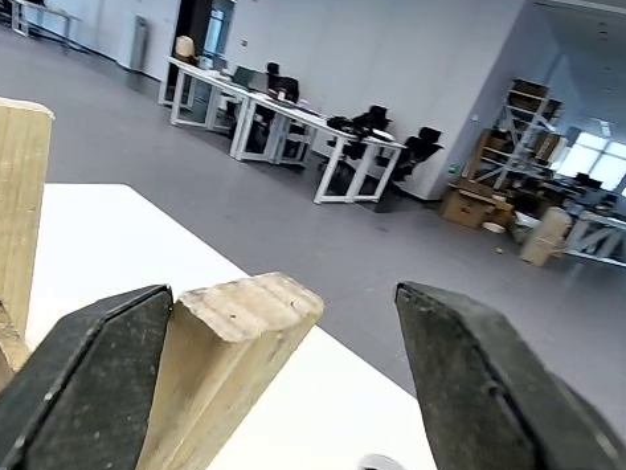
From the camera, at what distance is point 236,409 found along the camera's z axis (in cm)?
11.7

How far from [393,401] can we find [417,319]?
399mm

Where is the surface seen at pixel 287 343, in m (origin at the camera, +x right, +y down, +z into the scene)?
(-0.007, 0.032, 0.115)

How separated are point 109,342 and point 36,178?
0.082 metres

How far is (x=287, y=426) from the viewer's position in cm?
36.0

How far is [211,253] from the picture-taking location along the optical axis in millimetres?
627

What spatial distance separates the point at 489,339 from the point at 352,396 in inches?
15.61

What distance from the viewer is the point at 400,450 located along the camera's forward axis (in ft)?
1.247

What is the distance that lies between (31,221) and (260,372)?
0.086 metres

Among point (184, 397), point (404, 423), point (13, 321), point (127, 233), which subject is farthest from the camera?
point (127, 233)

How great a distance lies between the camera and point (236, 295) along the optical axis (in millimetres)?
110

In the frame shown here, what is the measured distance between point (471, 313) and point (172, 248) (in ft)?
1.934

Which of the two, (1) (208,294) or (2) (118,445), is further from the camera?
(1) (208,294)

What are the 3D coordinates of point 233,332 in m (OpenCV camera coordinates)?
(-0.019, 0.024, 0.094)

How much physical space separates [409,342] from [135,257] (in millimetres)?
531

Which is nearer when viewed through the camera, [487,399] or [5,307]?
[487,399]

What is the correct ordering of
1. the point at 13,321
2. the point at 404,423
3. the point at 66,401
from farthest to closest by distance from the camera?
the point at 404,423
the point at 13,321
the point at 66,401

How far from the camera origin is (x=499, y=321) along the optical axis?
0.071 meters

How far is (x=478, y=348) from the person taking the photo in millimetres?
64

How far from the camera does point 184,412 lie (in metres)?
0.096

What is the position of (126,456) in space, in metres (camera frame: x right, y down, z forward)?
(-0.035, 0.042, 0.071)

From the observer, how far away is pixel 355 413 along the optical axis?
406 millimetres

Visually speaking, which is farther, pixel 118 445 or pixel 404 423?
pixel 404 423
